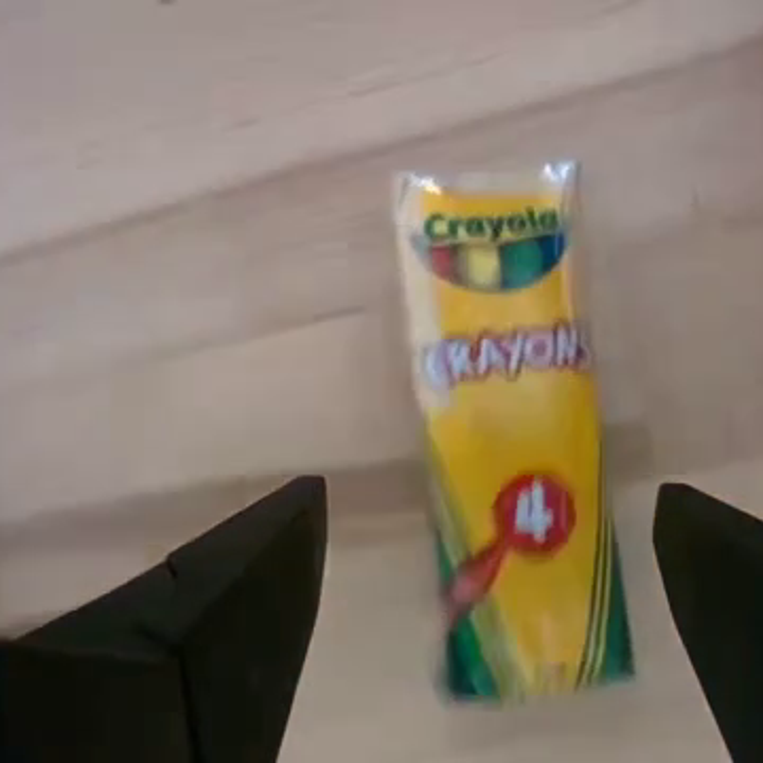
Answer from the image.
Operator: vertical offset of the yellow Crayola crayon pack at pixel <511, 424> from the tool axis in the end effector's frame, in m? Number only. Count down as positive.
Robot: -0.007
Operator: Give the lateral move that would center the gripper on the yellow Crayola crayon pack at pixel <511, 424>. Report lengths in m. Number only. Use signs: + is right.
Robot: 0.006
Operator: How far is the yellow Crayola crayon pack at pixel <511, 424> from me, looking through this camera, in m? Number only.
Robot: 0.123
